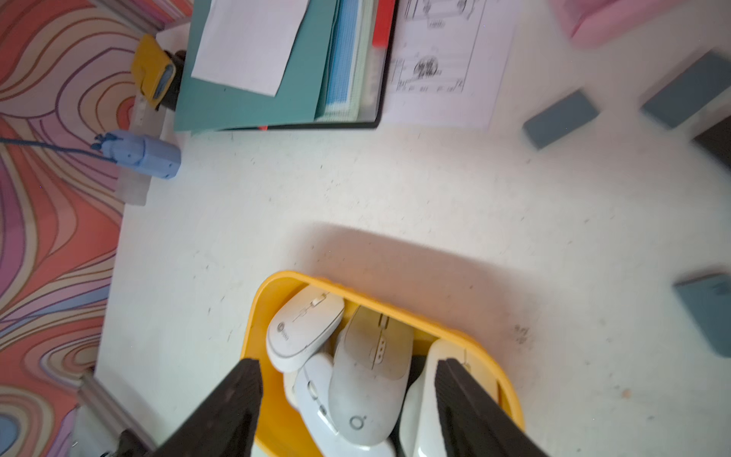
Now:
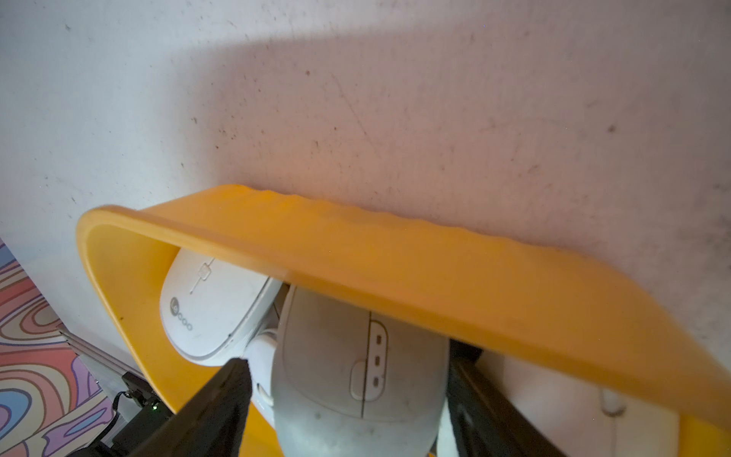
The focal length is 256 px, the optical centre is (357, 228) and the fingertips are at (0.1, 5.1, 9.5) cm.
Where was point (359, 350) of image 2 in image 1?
[375, 343]
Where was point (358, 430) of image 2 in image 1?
[369, 375]
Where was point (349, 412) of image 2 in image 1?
[367, 365]
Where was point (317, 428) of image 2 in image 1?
[353, 371]
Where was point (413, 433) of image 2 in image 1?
[391, 386]
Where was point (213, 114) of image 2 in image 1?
[322, 247]
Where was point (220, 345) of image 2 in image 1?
[299, 351]
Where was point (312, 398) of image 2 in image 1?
[353, 357]
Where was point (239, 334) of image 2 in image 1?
[309, 348]
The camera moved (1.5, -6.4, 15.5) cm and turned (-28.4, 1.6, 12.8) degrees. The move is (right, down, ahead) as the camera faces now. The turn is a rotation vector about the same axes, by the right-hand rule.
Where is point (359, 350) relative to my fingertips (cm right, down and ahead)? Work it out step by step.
Match in image 1: (375, 343)
Lens distortion: small
Without the rotation = (375, 343) rotated by (28.4, -1.6, -12.8) degrees = (376, 205)
Parallax in y = 205 - 350 = -145 px
Pixels from centre = 205 - 228 = -23 px
Depth = (focal length * move down - pixels from centre * move ahead) / parallax = (256 * (-6.4) - (-23) * 15.5) / (-145) = (-1638.4 - (-356.5)) / (-145) = -1281.9 / (-145) = 8.8 cm
Right of the camera: about 0.0 cm
Down from the camera: about 3.9 cm
Offset = (right, down, depth) - fingertips = (0.0, 3.9, 8.8) - (0.1, 5.1, 9.5) = (-0.1, -1.2, -0.7) cm
Would the fingertips close on that exact spot? maybe
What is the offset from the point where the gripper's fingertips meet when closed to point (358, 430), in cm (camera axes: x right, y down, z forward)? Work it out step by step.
Match in image 1: (369, 375)
Lens distortion: small
Without the rotation = (369, 375) rotated by (28.4, -1.6, -12.8) degrees = (376, 231)
Parallax in y = 231 - 430 = -199 px
Pixels from centre = 231 - 228 = 3 px
Depth = (focal length * move down - pixels from centre * move ahead) / parallax = (256 * (-6.4) - 3 * 15.5) / (-199) = (-1638.4 - 46.5) / (-199) = -1684.9 / (-199) = 8.5 cm
Right of the camera: about 0.0 cm
Down from the camera: about 6.3 cm
Offset = (right, down, depth) - fingertips = (0.0, 6.3, 8.5) - (0.1, 5.1, 9.5) = (-0.1, 1.2, -1.0) cm
Would the fingertips close on that exact spot? yes
